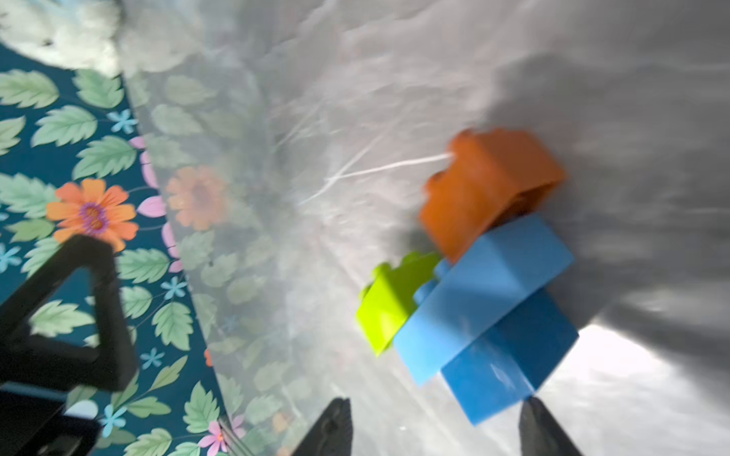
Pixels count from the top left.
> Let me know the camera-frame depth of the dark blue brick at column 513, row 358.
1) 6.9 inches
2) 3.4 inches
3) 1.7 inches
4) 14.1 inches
2
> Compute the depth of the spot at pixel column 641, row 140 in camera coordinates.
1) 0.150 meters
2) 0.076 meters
2
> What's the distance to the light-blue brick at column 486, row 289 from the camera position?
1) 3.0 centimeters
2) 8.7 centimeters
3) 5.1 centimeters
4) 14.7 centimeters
2
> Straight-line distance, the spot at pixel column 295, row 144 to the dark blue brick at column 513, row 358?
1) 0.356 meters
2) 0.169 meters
2
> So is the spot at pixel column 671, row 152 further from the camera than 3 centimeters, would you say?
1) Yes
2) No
1
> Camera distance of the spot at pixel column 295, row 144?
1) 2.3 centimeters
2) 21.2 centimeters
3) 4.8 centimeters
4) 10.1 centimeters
2
